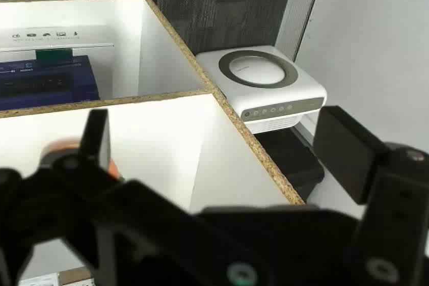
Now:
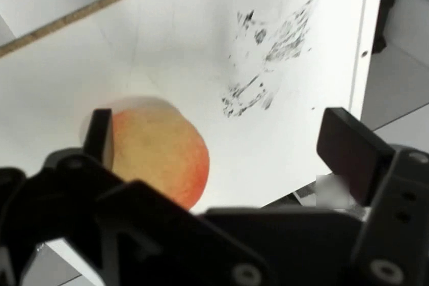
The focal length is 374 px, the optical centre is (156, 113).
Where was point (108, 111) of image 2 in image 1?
moved
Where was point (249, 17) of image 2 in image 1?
out of view
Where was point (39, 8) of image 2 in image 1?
hidden
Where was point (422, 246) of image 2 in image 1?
on the gripper
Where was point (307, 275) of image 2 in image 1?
on the gripper
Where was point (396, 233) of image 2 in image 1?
on the gripper
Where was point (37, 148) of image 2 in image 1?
out of view
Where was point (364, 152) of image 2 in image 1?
on the gripper
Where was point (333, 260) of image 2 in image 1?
on the gripper
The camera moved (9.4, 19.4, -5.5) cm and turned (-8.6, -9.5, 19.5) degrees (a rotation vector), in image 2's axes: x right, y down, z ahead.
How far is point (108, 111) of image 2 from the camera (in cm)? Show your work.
Match in image 1: it moved, so can't triangulate
Estimated depth ≈ 15.1 cm
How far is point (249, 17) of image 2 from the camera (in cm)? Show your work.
Match in image 1: out of view, so can't triangulate
Estimated depth ≈ 31.9 cm
